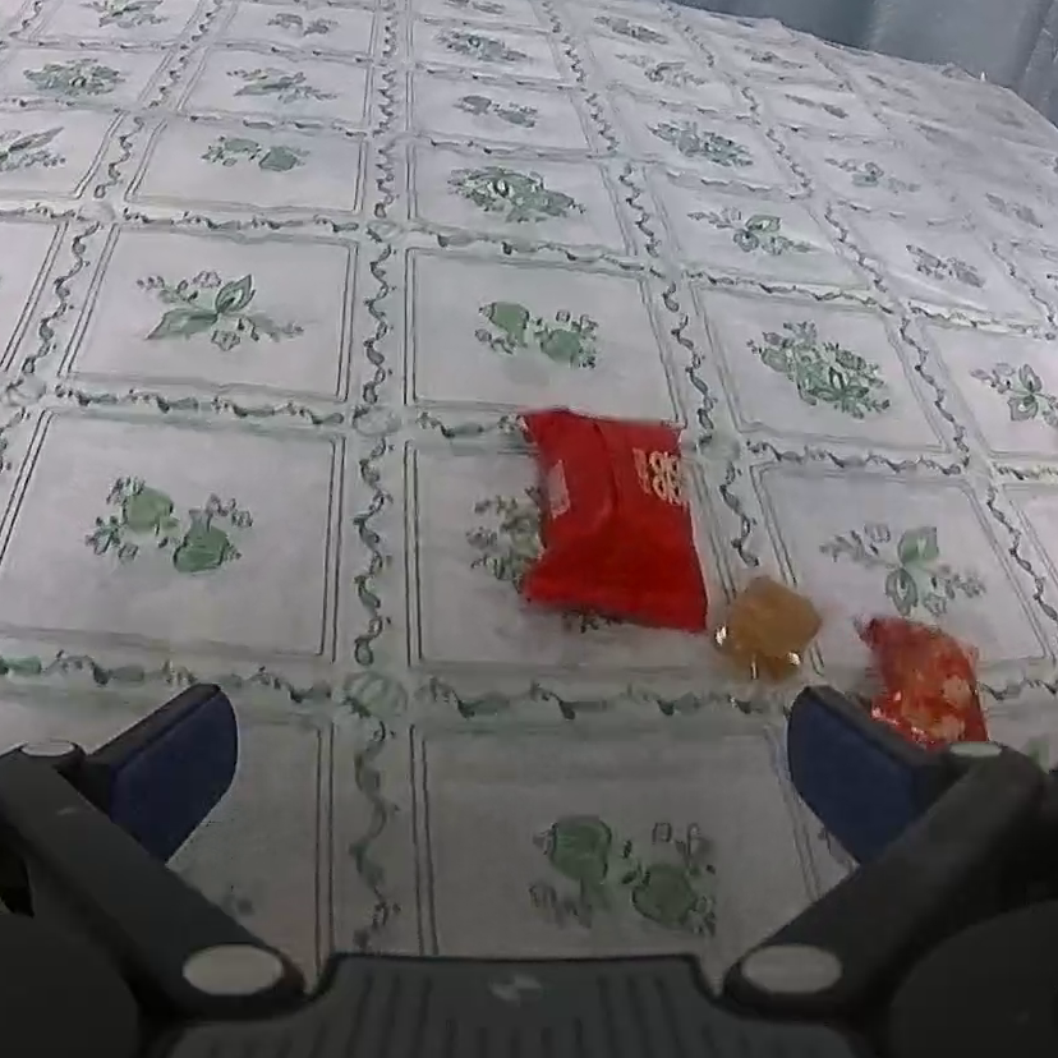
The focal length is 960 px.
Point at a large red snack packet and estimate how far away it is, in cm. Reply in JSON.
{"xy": [619, 530], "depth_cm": 22.6}
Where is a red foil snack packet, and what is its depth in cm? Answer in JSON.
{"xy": [924, 675], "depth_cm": 21.5}
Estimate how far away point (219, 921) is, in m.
0.066
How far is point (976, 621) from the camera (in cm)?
25.1
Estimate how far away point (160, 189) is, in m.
0.324
